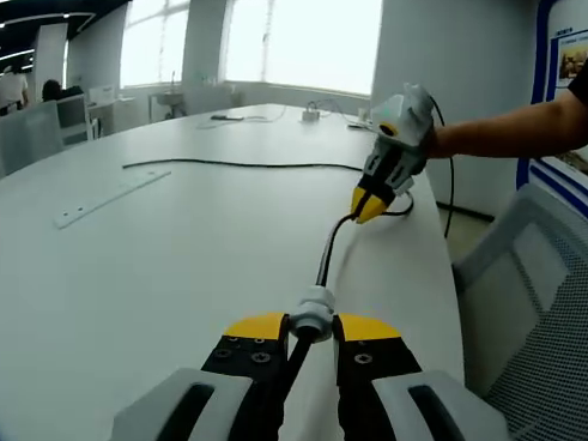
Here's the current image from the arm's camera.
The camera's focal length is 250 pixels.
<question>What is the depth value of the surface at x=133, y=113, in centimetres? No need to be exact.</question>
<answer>286</answer>
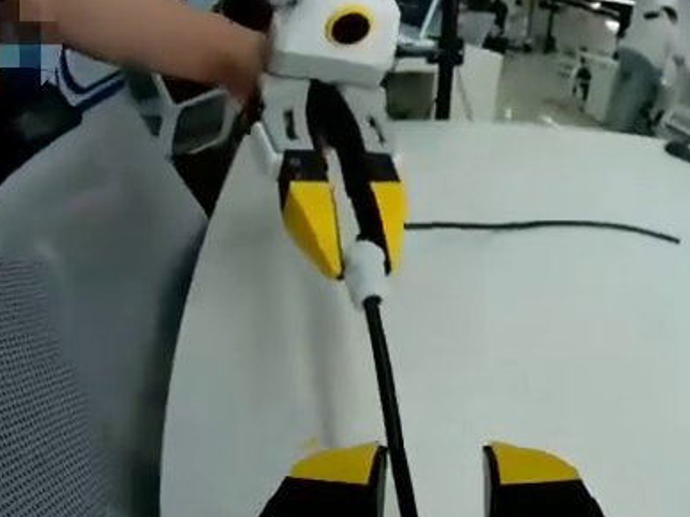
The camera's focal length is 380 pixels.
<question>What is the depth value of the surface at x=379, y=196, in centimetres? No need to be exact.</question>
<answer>20</answer>
